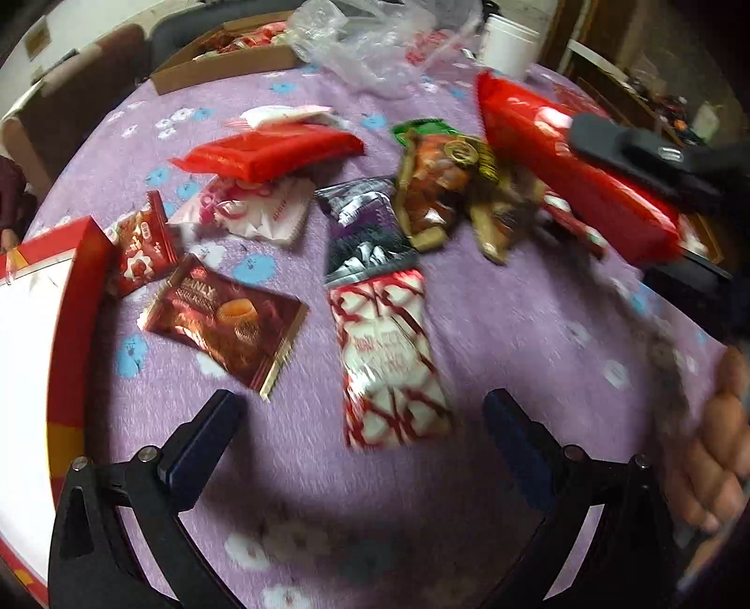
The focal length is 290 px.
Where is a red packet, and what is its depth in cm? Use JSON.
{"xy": [394, 400], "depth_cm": 11.4}
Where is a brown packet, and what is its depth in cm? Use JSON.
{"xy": [246, 326], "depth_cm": 12.3}
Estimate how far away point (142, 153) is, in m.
0.179
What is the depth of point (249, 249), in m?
0.145
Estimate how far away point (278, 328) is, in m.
0.125
